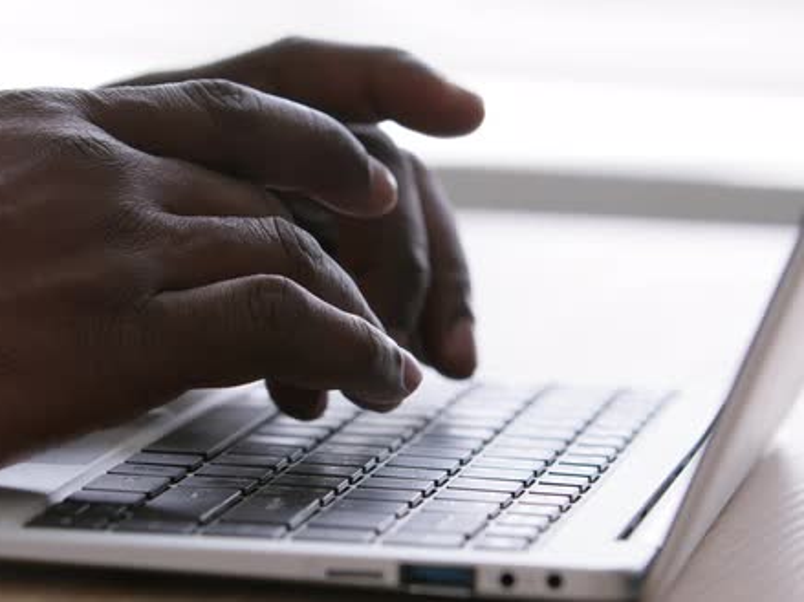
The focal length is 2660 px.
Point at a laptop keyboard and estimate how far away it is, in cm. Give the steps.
Location: (370, 473)
Edge pixels: (30, 522), (651, 418)
Apparent size = √((651 - 30)² + (522 - 418)²) = 630 px
Actual size ≈ 14.2 cm
Depth = focal length · actual size / apparent size = 2660 · 14.2 / 630 = 60.0 cm
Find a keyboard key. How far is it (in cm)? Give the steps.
Location: (213, 430)
Edge pixels: (145, 449), (273, 408)
Apparent size = √((273 - 145)² + (449 - 408)²) = 134 px
Actual size ≈ 3.3 cm
Depth = focal length · actual size / apparent size = 2660 · 3.3 / 134 = 65.5 cm
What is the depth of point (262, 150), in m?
0.645
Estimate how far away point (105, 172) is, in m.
0.610
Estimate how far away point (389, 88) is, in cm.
72.9
